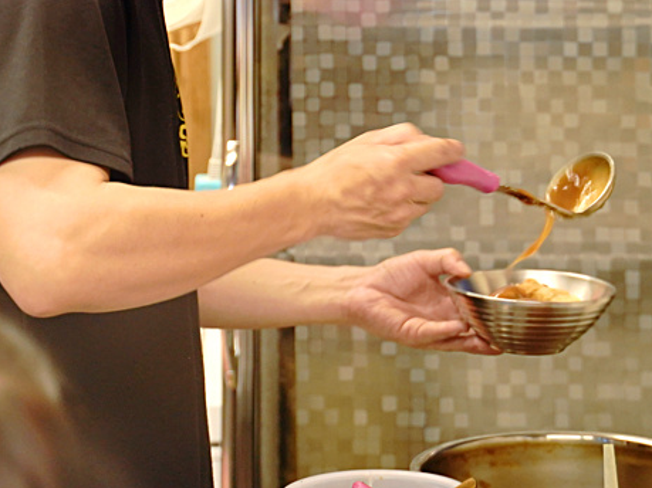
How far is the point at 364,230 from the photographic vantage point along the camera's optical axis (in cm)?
143

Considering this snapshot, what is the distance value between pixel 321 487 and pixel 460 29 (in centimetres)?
130

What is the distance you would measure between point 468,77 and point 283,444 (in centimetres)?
77

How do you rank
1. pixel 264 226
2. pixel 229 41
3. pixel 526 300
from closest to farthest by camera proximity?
pixel 264 226 < pixel 526 300 < pixel 229 41

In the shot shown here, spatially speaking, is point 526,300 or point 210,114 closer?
point 526,300

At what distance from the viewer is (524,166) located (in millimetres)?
2607

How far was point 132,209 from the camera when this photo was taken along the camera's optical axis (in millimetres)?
1286

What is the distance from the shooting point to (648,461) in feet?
5.60

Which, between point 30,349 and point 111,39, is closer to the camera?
point 30,349

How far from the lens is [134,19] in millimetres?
1486

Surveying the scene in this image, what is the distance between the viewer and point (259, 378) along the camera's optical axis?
263 centimetres

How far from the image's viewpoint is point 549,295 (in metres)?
1.74

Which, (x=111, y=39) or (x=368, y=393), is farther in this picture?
(x=368, y=393)

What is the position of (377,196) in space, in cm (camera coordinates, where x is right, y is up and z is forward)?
(5, 5, 141)

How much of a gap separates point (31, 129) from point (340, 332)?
1.44m

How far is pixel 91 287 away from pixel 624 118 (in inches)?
59.6

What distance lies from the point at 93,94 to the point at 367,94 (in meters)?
1.35

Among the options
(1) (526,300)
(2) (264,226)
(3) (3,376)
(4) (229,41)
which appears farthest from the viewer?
(4) (229,41)

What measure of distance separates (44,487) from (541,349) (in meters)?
0.87

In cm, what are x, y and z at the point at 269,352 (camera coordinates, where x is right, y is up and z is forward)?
(-10, -20, 265)

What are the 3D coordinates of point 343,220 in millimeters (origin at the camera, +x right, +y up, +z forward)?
(18, 23, 1406)

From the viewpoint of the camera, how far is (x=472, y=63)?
260cm

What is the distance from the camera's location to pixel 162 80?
1542mm
